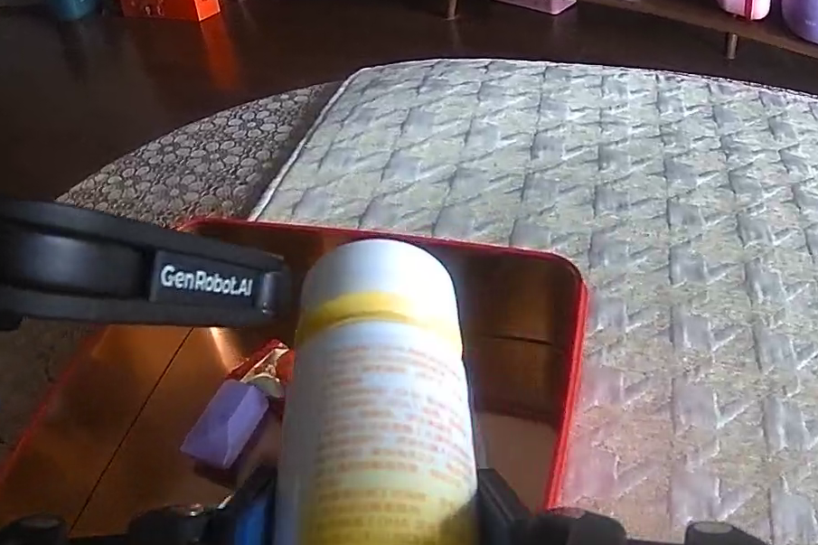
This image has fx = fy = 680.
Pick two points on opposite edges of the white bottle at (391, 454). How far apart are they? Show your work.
Real size ≈ 3.5 cm
Edge pixels: (281, 454), (473, 454)
Size in the image = 473 − 281 = 192 px
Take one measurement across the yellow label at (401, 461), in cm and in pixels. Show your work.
Real size ≈ 2.8 cm
Edge pixels: (315, 457), (472, 466)
Size in the image = √((472 − 315)² + (466 − 457)²) = 157 px
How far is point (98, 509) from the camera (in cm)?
26.0
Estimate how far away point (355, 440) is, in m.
0.117
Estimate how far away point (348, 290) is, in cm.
14.8
